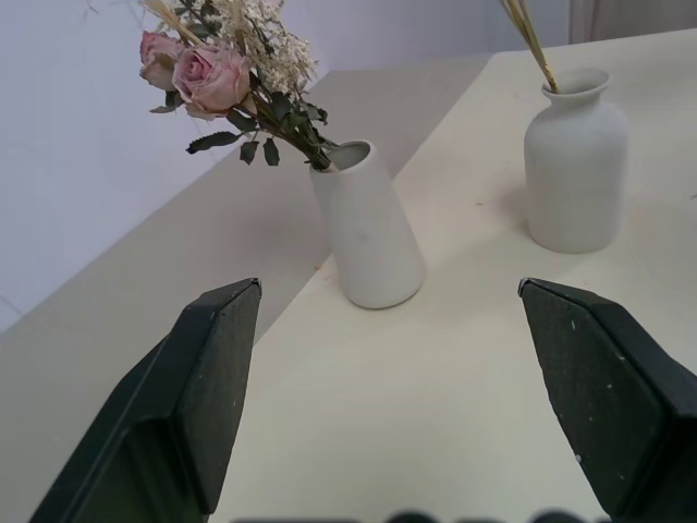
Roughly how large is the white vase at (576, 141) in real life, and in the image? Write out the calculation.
Physical size ≈ 14.9 cm
Endpoints: (576, 70), (576, 253)
Size in the image = 253 − 70 = 183 px
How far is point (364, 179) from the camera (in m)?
0.321
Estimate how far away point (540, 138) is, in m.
0.334
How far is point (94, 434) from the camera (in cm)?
5.8
